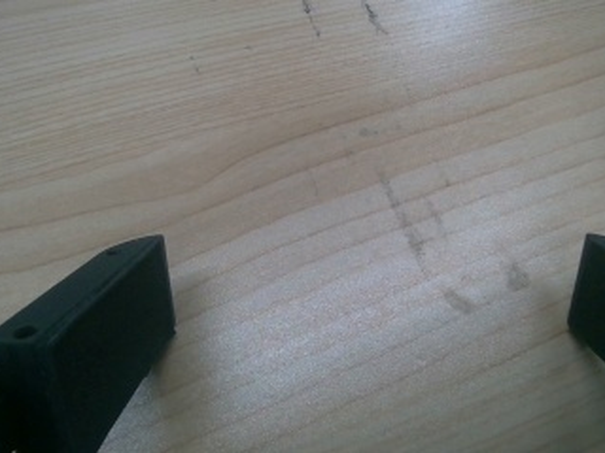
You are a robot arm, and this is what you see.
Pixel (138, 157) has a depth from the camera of 13.1 centimetres.
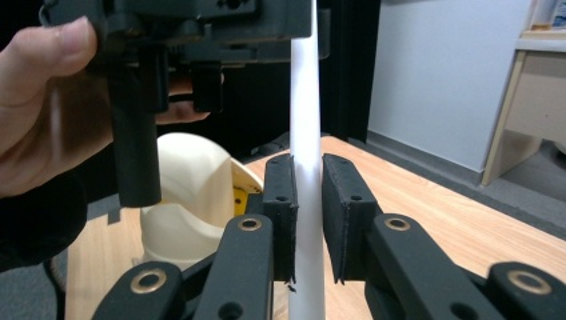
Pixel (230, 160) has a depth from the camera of 30.8 centimetres.
